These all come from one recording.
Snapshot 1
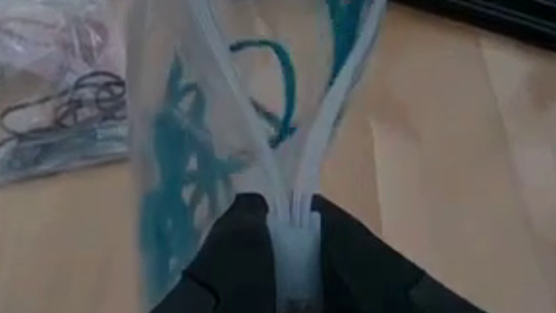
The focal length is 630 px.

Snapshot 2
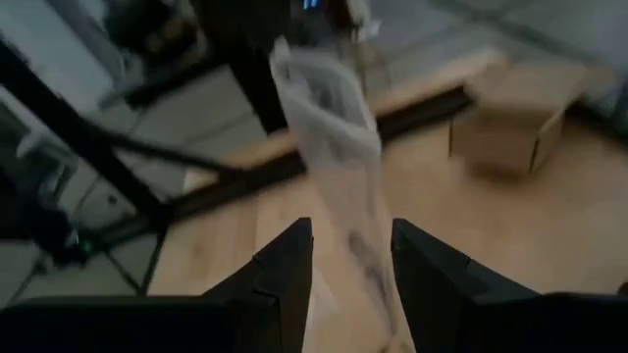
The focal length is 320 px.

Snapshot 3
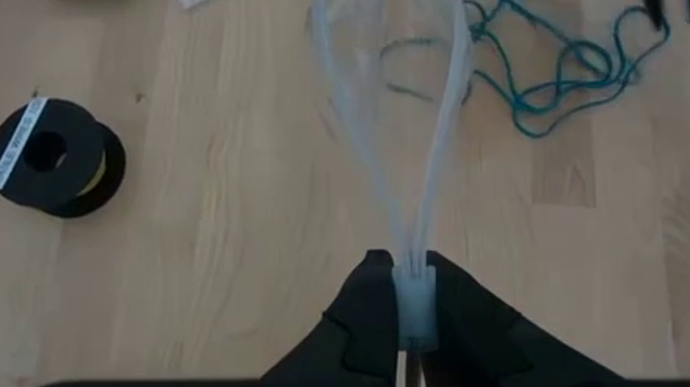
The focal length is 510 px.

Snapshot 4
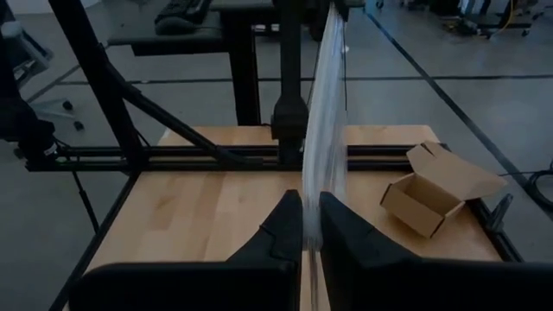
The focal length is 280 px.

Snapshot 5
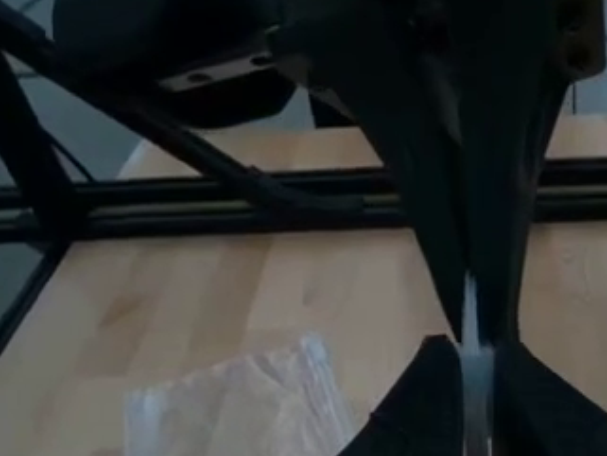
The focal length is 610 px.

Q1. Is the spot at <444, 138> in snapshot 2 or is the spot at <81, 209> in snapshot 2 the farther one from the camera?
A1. Between the spot at <444, 138> in snapshot 2 and the spot at <81, 209> in snapshot 2, the more distant from the lens is the spot at <81, 209> in snapshot 2.

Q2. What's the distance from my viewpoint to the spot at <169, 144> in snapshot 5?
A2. The range from the camera to the spot at <169, 144> in snapshot 5 is 55.9 cm.

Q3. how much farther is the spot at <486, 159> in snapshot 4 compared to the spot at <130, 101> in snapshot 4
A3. The camera's distance to the spot at <486, 159> in snapshot 4 is greater than its distance to the spot at <130, 101> in snapshot 4 by 120.3 cm.

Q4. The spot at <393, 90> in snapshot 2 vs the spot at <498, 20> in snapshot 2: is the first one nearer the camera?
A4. yes

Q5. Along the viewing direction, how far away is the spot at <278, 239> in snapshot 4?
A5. The range from the camera to the spot at <278, 239> in snapshot 4 is 6.7 cm.

